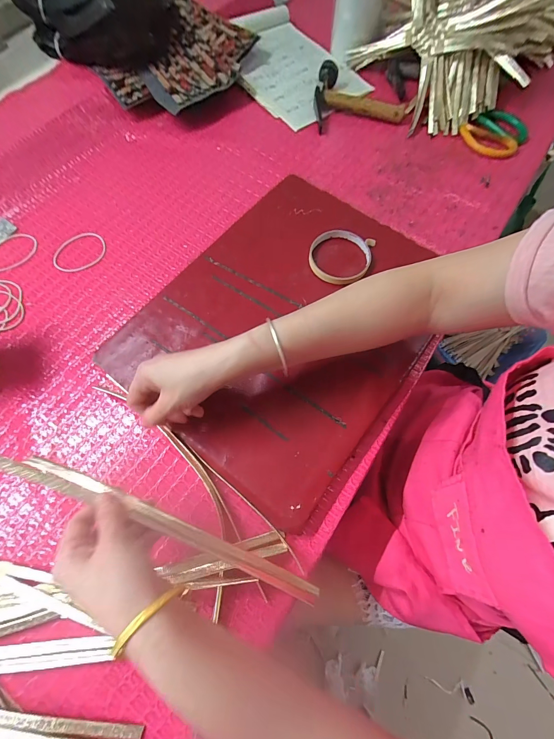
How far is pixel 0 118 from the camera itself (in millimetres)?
534

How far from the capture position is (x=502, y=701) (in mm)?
752

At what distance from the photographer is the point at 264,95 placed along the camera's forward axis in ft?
2.05

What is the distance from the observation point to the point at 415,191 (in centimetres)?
50.9

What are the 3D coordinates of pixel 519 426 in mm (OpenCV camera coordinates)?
(179, 45, 216)

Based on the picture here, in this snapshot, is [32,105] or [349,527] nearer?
[349,527]

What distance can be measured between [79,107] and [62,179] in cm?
12.8

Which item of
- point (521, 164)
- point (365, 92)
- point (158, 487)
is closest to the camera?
point (158, 487)

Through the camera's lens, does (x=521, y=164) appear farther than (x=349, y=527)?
Yes

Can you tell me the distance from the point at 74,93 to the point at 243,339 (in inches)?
23.22

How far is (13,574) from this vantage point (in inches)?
10.88

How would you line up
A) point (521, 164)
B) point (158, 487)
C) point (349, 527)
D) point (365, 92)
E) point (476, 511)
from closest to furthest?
1. point (476, 511)
2. point (158, 487)
3. point (349, 527)
4. point (521, 164)
5. point (365, 92)

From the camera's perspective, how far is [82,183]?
0.53 meters

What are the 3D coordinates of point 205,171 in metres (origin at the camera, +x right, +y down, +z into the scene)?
(-0.115, -0.309, 0.541)

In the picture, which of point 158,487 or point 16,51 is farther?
point 16,51

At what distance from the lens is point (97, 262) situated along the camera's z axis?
0.46m

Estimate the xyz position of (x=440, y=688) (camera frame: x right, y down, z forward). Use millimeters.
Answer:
(491, 960, 778)

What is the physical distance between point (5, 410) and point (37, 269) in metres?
0.21

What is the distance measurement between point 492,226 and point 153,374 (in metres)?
0.53

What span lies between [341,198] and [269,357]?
357 millimetres

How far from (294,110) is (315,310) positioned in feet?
1.73

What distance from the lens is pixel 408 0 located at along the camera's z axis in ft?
1.85

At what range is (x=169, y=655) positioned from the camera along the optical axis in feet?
0.51
